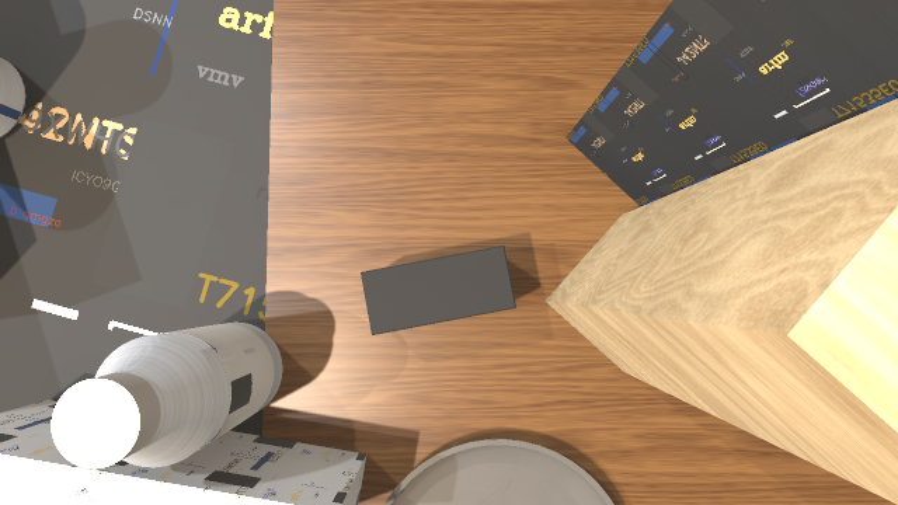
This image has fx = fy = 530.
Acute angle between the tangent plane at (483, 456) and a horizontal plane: 24 deg
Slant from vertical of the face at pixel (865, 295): 90 deg
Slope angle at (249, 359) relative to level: 90 deg
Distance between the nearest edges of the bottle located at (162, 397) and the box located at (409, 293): 0.059 meters
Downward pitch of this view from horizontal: 86 deg
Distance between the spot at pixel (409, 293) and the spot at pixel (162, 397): 0.109 meters
